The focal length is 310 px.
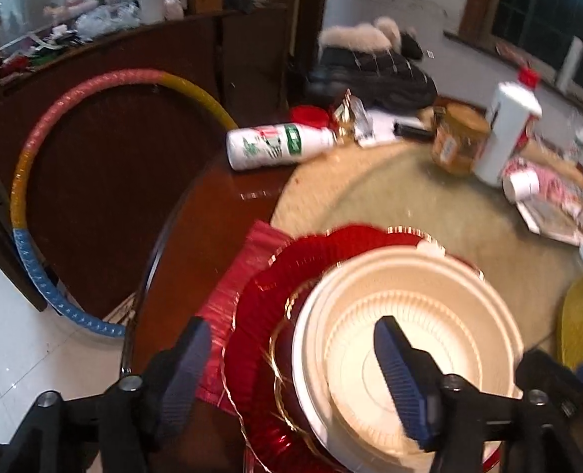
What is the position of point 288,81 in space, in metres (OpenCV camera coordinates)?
(-0.017, -0.795, 1.445)

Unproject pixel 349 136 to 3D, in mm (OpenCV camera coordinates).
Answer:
(90, -156, 460)

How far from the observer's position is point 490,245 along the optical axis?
0.35m

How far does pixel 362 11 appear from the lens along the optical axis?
1365 millimetres

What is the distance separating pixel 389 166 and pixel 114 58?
0.86 meters

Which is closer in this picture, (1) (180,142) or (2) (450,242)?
(2) (450,242)

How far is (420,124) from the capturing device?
53.2 cm

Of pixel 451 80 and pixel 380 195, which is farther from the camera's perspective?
pixel 451 80

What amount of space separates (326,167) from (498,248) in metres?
0.26

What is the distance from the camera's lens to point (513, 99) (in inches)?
12.12

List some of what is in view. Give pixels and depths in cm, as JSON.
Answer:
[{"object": "red scalloped plate", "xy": [272, 313], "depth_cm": 18.4}, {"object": "red cloth", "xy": [226, 293], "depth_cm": 25.9}, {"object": "cream bowl", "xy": [449, 330], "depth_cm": 18.5}]

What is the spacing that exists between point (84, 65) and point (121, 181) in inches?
16.39

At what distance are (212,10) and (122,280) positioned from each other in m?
1.09

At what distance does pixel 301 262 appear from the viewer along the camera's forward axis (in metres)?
0.21

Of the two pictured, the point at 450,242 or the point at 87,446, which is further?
the point at 450,242

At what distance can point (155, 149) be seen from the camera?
3.158 ft

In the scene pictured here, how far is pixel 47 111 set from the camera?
60.5cm

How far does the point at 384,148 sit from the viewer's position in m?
0.46
